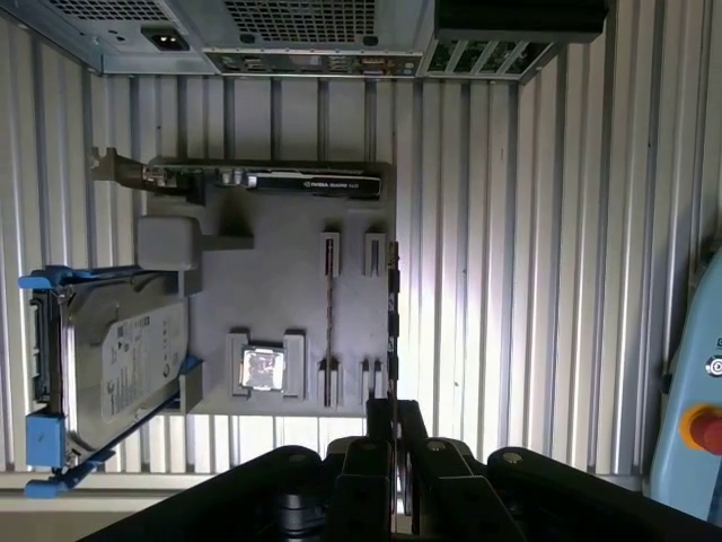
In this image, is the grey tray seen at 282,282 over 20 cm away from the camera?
yes
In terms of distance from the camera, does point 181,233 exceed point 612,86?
no
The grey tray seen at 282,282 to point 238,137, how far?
Between the grey tray seen at 282,282 and point 238,137, the distance is 12.6 cm.
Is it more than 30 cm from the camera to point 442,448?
no
